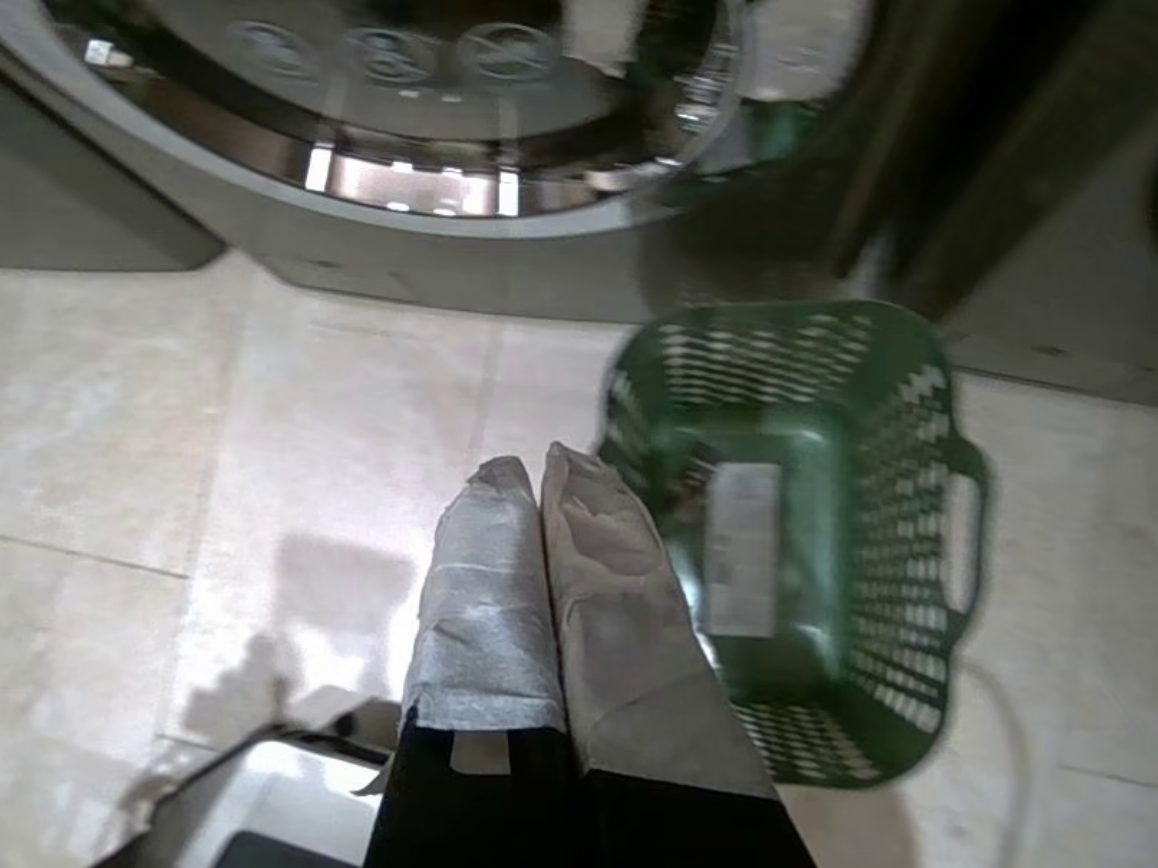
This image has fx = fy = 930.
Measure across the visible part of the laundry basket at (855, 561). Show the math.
True span ~ 37.8 cm
Edge pixels: (722, 305), (942, 728)
Span in the image = sqrt((942 - 722)**2 + (728 - 305)**2) = 477 px
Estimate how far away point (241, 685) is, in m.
1.16
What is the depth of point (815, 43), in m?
0.48
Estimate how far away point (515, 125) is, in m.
0.64
